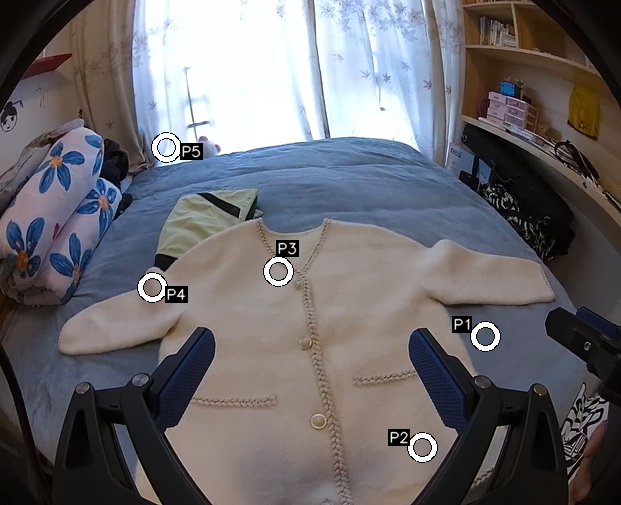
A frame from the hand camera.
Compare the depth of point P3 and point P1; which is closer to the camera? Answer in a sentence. Point P1 is closest.
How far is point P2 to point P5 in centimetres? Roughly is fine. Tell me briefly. Around 166 centimetres, point to point.
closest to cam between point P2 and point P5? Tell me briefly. Going with point P2.
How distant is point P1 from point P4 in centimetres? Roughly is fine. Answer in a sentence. That's roughly 69 centimetres.
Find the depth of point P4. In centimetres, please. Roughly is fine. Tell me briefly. 44 centimetres from the camera.
